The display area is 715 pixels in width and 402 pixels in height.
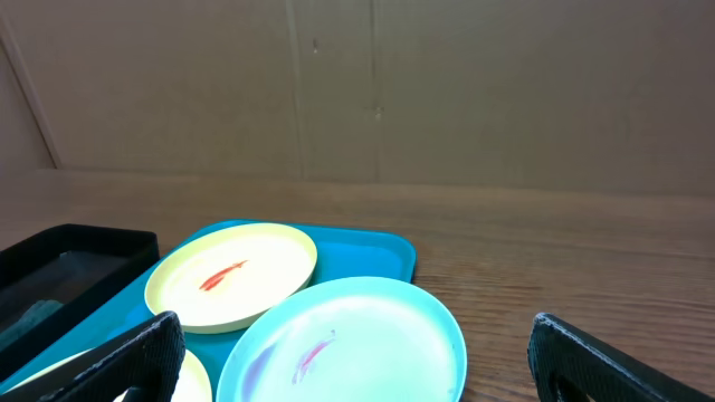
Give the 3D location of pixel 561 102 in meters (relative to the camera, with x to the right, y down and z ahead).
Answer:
(0.295, -0.139, 0.512)

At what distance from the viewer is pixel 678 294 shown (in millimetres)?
344

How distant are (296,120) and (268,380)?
0.466 m

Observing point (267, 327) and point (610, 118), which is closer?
point (267, 327)

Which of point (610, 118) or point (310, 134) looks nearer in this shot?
point (610, 118)

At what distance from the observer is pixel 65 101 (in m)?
0.804

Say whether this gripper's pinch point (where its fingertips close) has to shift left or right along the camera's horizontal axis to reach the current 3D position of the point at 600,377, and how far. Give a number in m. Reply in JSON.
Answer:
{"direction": "right", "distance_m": 0.047}

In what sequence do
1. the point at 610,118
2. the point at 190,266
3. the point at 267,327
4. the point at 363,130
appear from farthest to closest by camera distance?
the point at 363,130, the point at 610,118, the point at 190,266, the point at 267,327

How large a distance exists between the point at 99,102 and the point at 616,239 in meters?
0.965

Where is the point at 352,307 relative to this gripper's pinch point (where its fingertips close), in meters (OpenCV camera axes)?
(-0.001, 0.067, 0.245)

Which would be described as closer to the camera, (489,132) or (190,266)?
(190,266)

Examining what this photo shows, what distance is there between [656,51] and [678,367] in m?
0.389

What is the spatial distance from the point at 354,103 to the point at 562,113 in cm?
31.3

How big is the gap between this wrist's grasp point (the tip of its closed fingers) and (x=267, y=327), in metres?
0.249

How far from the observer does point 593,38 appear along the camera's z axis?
0.471 meters

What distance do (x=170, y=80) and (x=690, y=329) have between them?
2.706 ft

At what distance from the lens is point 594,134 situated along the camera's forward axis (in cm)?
51.6

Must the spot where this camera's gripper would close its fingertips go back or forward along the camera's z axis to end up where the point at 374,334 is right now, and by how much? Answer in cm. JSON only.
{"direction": "forward", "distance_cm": 21.8}

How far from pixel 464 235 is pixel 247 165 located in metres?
0.450

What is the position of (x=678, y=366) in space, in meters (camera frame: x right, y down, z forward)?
(0.248, 0.128, 0.275)

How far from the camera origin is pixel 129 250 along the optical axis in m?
0.470

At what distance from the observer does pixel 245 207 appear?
0.603 meters

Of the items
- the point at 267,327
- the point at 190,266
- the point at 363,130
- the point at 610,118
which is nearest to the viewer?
the point at 267,327

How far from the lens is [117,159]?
826mm

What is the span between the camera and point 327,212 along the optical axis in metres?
0.557

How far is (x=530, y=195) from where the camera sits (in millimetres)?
552

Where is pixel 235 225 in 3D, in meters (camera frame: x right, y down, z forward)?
(-0.169, 0.036, 0.513)
